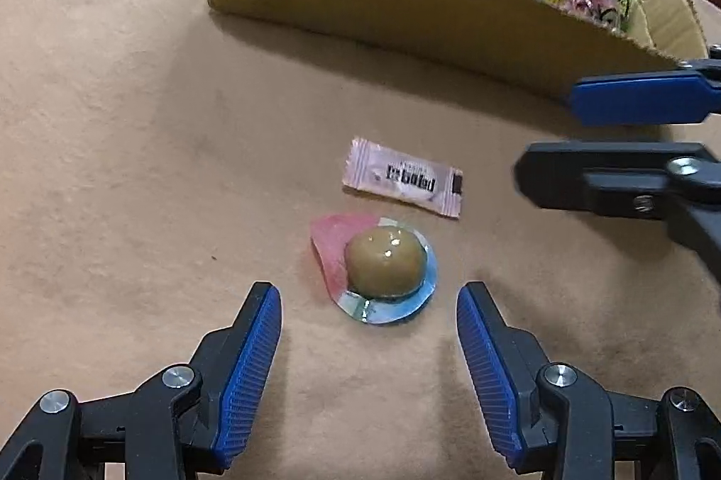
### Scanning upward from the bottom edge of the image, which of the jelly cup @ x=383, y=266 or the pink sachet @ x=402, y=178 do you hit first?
the jelly cup

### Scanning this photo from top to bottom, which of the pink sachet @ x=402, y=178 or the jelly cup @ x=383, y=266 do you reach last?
the jelly cup

